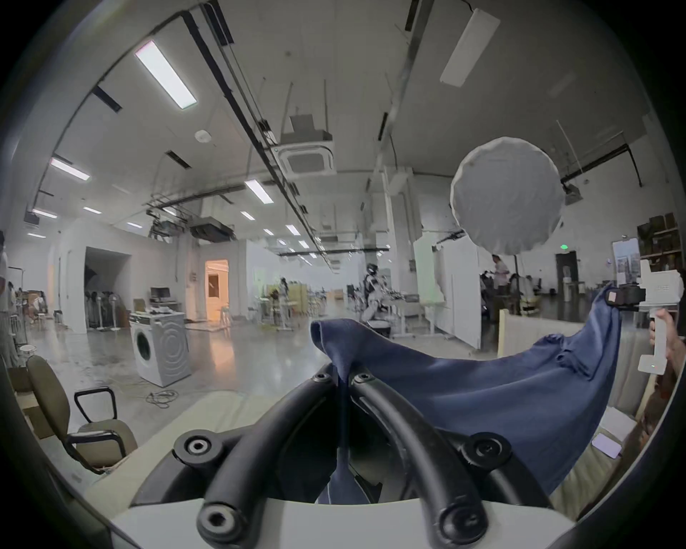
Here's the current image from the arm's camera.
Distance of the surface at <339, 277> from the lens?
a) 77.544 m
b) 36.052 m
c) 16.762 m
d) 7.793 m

d

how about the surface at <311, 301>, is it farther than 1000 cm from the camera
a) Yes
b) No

b

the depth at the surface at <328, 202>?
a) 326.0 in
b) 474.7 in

a

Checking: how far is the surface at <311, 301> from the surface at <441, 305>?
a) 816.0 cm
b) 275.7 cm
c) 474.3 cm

c

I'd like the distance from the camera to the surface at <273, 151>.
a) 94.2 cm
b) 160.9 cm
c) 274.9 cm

c

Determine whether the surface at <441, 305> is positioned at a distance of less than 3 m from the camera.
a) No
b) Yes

a

